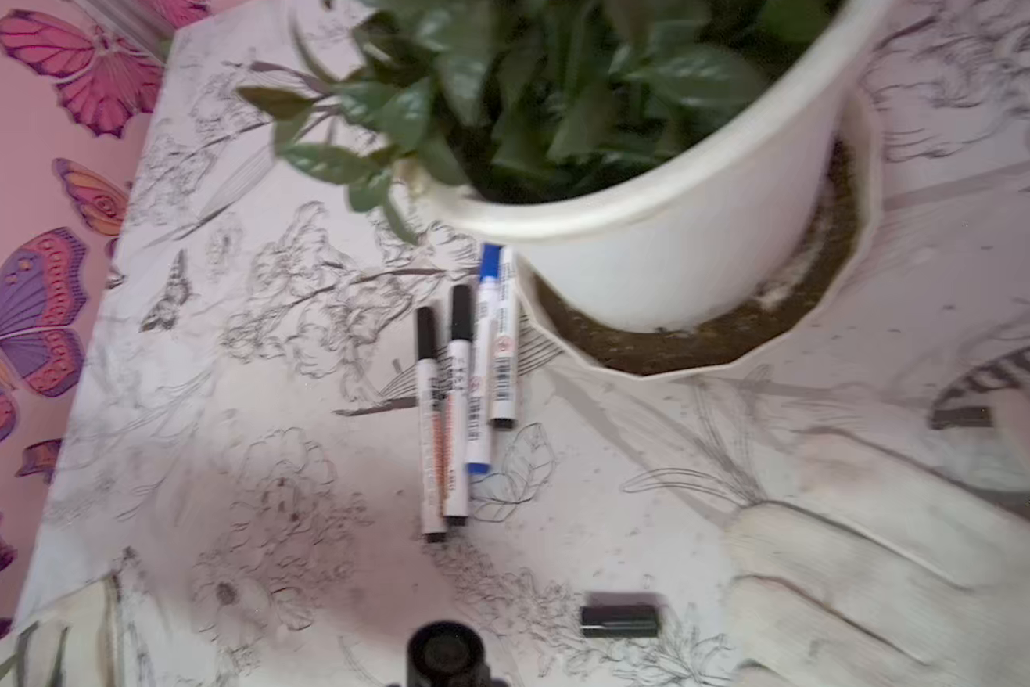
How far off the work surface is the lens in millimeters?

274 mm

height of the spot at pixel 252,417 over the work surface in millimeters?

0 mm

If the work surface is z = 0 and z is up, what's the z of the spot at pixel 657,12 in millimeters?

158 mm

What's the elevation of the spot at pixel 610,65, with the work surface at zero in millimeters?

152 mm

